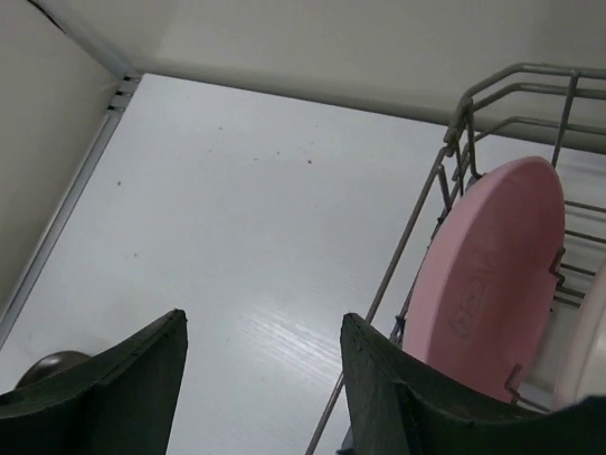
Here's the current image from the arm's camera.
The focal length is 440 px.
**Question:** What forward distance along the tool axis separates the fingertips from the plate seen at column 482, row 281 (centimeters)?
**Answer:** Approximately 7.3 centimeters

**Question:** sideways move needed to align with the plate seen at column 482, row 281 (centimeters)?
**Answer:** 12.1 centimeters right

